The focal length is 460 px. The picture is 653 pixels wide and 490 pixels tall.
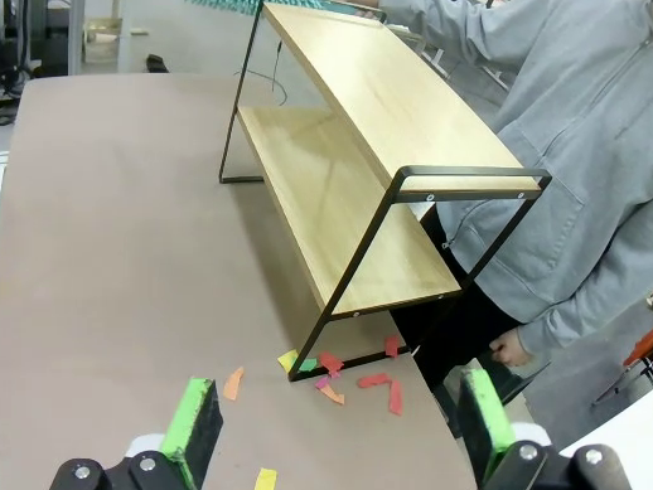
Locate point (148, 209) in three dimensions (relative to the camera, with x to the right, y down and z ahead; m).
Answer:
(-0.286, -0.057, 0.701)

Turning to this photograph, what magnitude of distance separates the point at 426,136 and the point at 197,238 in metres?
0.41

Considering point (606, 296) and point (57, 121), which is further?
point (57, 121)

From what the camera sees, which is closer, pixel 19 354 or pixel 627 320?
pixel 19 354

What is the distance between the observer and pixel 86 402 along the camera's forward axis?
1.577 feet

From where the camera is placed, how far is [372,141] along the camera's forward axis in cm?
37.7

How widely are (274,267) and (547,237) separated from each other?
15.74 inches

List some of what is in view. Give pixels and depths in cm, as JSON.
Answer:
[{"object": "shelf", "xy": [378, 97], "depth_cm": 43.6}]

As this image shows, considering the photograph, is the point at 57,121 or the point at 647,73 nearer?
the point at 647,73

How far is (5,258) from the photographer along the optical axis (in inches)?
22.47

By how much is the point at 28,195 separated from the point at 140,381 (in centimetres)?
39.3

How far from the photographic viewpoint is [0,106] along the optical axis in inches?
70.54

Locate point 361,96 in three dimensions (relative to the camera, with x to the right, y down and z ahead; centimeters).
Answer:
(3.4, -14.4, 42.9)

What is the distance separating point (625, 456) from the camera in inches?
21.93

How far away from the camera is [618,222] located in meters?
0.53

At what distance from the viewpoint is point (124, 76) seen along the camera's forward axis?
937 mm

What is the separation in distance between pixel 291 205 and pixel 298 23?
0.753 ft

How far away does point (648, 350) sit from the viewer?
1678 millimetres
